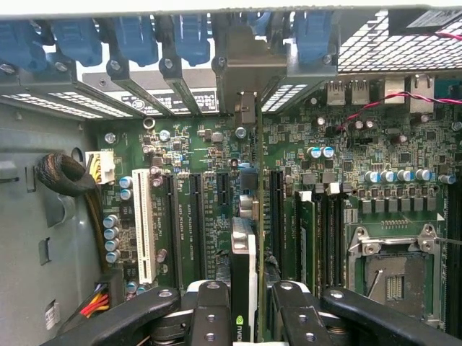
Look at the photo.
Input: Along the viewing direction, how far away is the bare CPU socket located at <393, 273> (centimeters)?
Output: 22.8 centimeters
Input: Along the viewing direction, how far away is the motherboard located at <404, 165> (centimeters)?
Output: 22.4 centimeters
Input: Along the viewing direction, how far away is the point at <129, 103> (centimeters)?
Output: 16.6 centimeters
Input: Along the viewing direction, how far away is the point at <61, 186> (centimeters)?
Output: 15.7 centimeters
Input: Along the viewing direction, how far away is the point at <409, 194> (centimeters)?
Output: 22.5 centimeters
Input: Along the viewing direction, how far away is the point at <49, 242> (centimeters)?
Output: 16.7 centimeters
